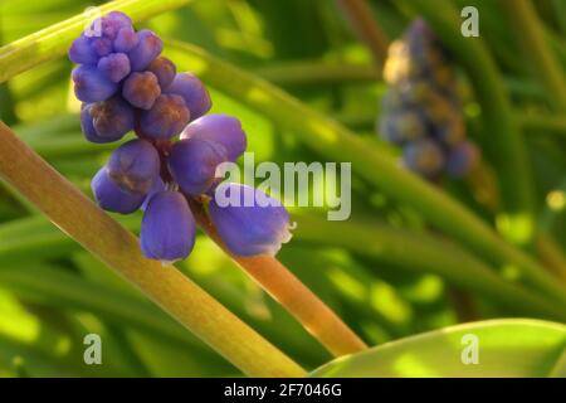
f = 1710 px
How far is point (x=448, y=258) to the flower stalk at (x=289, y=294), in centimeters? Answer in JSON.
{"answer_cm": 6.2}

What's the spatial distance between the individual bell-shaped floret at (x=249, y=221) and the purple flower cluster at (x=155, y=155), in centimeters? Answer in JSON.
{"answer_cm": 0.8}

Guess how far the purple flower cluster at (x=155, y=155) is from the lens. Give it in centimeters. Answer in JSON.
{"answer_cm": 11.4}

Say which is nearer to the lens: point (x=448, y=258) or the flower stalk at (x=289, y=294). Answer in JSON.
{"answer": "flower stalk at (x=289, y=294)"}

